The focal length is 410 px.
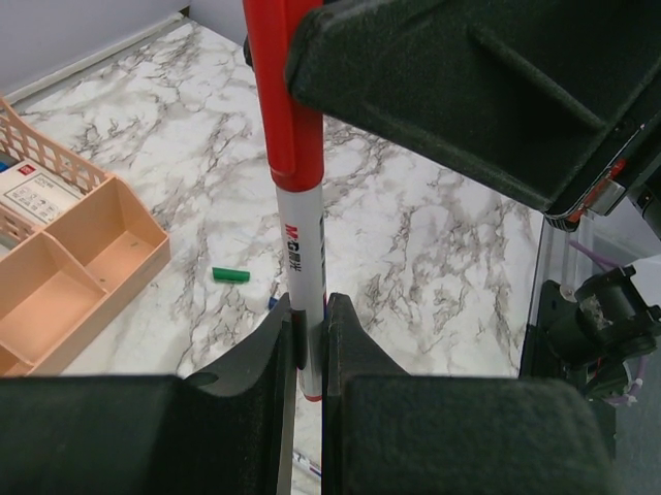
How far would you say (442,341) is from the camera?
48.7 cm

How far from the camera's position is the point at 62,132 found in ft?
1.651

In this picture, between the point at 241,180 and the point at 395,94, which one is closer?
the point at 395,94

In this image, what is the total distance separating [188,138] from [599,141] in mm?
546

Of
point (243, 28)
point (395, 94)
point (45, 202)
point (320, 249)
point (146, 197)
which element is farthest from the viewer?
point (243, 28)

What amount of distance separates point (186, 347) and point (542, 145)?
0.382 meters

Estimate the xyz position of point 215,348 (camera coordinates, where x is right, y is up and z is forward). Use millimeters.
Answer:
(-120, -96, 408)

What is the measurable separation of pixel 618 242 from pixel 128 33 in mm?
890

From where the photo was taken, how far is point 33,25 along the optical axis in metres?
0.511

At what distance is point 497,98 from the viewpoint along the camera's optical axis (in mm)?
84

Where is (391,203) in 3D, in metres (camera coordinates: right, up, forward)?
(0.084, 0.072, 0.595)

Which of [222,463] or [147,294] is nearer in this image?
[222,463]

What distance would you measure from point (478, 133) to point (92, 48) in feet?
2.327

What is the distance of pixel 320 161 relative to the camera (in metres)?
0.082

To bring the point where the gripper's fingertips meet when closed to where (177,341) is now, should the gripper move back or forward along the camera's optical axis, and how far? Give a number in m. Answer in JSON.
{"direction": "forward", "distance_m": 0.251}

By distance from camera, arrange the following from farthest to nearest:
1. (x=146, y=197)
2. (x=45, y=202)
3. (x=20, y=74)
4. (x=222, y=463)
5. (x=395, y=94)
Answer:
(x=20, y=74)
(x=146, y=197)
(x=45, y=202)
(x=395, y=94)
(x=222, y=463)

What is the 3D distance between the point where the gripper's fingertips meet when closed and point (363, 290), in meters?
0.351

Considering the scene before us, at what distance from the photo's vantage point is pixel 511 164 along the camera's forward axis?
95 mm

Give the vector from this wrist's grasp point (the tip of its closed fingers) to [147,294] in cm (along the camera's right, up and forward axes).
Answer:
(-18.7, -2.5, 27.0)

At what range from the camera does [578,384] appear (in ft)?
1.619

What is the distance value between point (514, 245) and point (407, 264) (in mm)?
198

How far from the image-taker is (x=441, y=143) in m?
0.082

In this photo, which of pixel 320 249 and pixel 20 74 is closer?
pixel 320 249

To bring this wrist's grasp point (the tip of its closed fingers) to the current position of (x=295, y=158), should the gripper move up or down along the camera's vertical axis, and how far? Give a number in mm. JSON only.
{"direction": "up", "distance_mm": 36}

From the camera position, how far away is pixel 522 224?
652mm

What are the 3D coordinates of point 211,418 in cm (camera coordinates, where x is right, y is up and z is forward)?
(-1.1, -1.5, 3.7)
